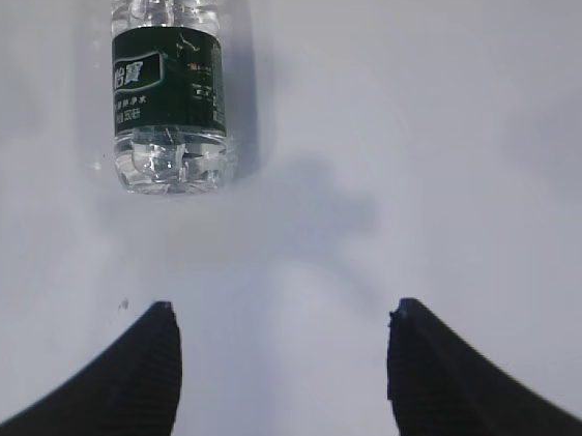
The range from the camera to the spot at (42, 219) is 318 millimeters.
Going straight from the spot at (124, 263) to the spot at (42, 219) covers 60 millimeters.
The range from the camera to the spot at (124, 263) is 313 millimeters.
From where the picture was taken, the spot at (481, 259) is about 300 millimeters away.
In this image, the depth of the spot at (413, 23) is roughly 314 millimeters.
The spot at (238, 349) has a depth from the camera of 305 millimeters.
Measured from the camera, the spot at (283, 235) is 309 millimeters away.
